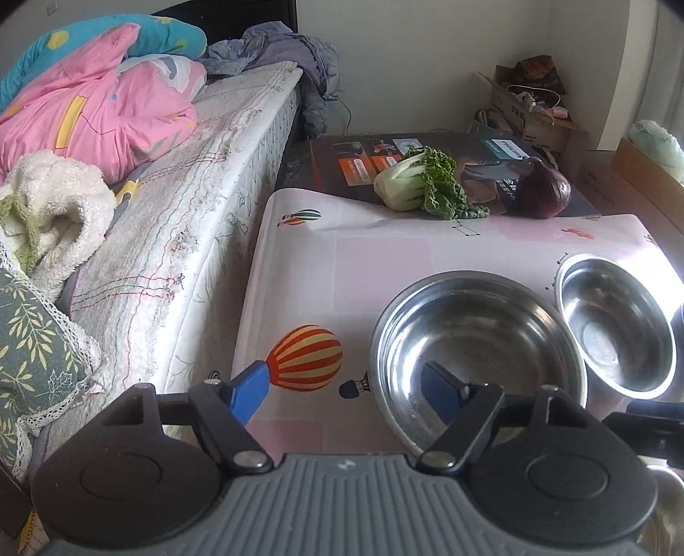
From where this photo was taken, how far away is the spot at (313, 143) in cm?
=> 62.7 centimetres
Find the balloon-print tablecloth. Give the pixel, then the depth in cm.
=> (384, 256), 33.2 centimetres
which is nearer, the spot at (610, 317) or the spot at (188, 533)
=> The spot at (188, 533)
